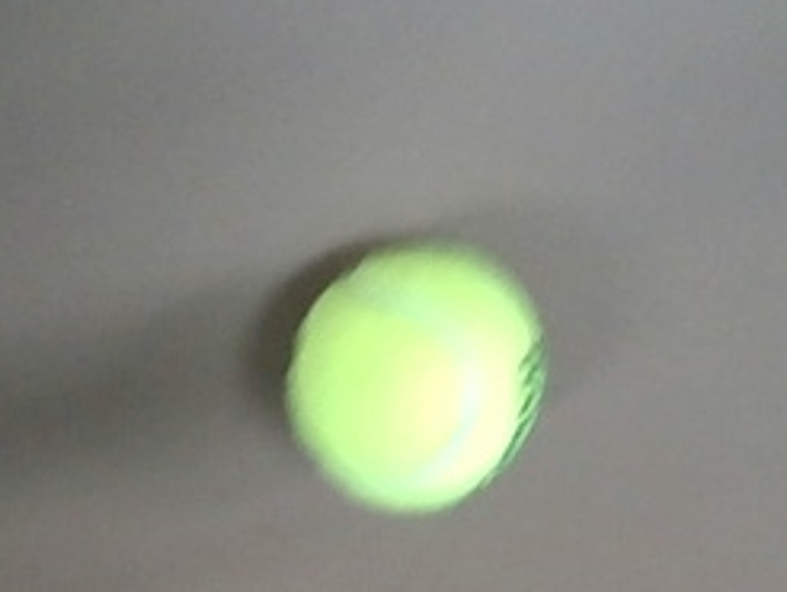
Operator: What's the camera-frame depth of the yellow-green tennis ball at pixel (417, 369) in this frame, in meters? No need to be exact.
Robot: Close to 0.30 meters.
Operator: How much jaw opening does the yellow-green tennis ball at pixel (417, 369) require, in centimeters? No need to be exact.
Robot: My estimate is 7 centimeters.
